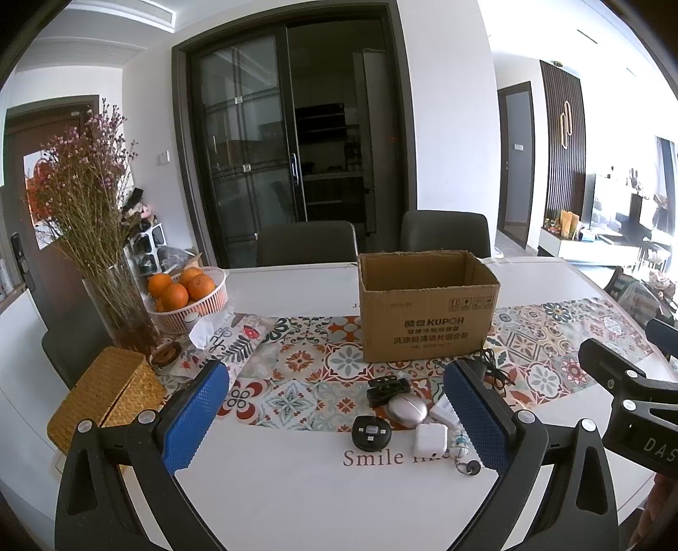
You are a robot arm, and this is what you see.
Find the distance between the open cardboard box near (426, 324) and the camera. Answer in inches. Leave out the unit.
15.6

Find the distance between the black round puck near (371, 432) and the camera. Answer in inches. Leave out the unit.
12.0

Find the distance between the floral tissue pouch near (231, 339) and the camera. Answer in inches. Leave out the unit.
17.8

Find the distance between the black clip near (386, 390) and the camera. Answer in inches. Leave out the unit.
14.3

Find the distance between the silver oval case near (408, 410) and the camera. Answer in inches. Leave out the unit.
12.9

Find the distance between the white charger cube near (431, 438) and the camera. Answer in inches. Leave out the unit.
11.1

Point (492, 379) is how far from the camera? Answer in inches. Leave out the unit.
14.4

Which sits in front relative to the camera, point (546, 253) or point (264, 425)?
point (264, 425)

